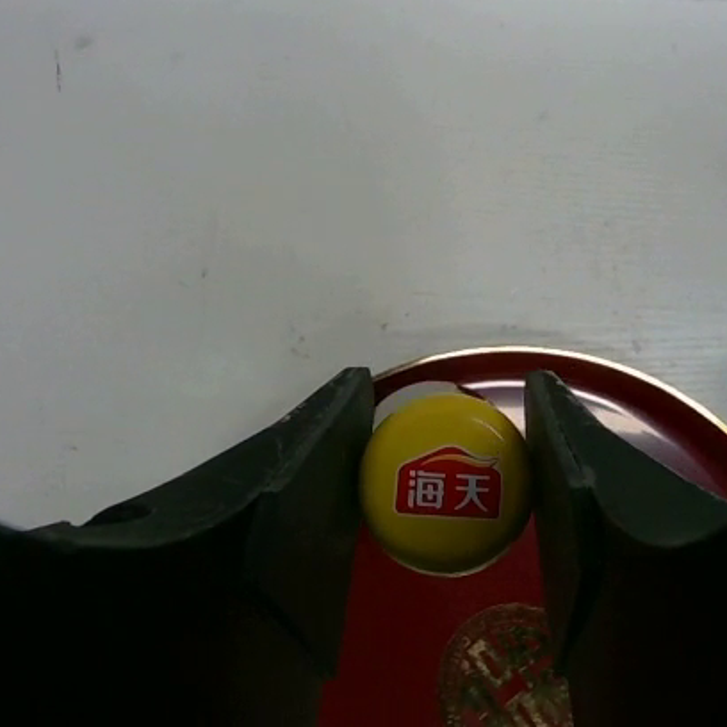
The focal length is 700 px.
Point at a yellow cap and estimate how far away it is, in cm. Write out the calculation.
Position in the image: (444, 467)
Edges: (445, 394), (445, 574)
Size in the image = 574 - 394 = 180 px
Actual size ≈ 3.1 cm
Distance from the camera = focal length · actual size / size in the image = 700 · 3.1 / 180 = 12.1 cm
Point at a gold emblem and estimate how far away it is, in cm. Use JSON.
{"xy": [501, 681], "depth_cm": 31.1}
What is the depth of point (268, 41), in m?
0.375
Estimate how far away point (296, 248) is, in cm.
35.1
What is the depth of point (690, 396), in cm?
35.4
